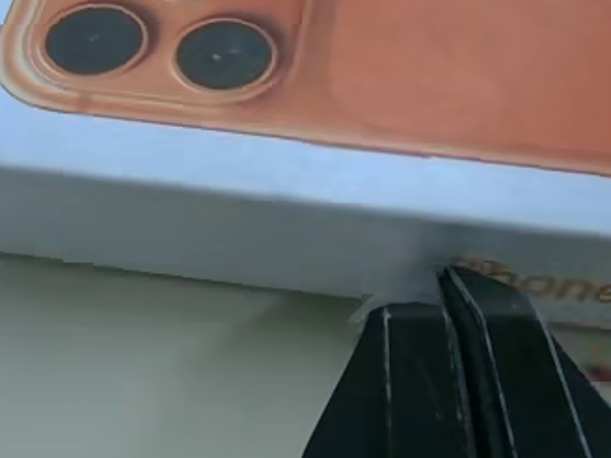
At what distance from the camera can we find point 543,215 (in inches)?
3.59

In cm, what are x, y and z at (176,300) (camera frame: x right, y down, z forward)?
(-2.1, 1.2, 12.5)

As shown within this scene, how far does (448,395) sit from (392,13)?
0.066 m

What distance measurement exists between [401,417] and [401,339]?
0.036ft

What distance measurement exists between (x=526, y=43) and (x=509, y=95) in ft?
0.037

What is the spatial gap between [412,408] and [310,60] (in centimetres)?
5.9

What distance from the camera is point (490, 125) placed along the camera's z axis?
9.9 centimetres

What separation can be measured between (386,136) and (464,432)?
4.7 cm

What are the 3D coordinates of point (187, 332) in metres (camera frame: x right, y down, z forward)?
(-0.019, 0.017, 0.122)

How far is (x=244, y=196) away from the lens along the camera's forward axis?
9.6 cm

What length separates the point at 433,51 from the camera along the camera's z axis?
0.107m

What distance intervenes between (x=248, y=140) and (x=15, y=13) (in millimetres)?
42

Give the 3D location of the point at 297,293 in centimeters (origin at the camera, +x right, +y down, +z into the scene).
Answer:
(-0.1, 1.1, 12.4)

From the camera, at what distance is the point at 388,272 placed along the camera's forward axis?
0.106 m

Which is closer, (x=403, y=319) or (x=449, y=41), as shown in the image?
(x=403, y=319)

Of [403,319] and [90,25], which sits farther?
[90,25]

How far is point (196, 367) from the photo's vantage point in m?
0.119

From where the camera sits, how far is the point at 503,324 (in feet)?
0.239

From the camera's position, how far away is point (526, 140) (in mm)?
97

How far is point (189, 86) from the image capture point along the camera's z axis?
105 mm
